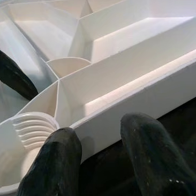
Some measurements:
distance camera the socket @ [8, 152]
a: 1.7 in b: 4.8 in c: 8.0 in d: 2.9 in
b
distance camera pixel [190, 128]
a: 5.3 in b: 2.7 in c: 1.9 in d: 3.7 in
a
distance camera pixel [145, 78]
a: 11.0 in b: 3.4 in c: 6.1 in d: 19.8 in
c
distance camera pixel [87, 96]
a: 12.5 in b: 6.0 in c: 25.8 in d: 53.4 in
b
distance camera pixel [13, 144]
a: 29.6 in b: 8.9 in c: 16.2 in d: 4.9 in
d
